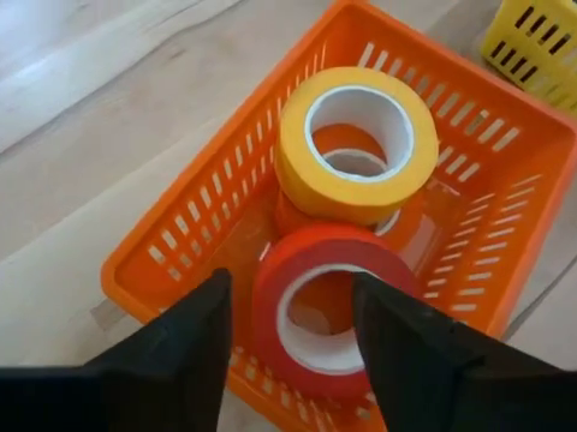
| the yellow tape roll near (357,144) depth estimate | 16.0 cm. |
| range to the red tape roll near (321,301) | 15.1 cm. |
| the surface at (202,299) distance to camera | 8.5 cm. |
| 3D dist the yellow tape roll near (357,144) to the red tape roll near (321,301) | 6.4 cm. |
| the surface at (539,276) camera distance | 19.6 cm. |
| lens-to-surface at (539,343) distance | 18.4 cm. |
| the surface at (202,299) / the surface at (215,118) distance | 13.8 cm. |
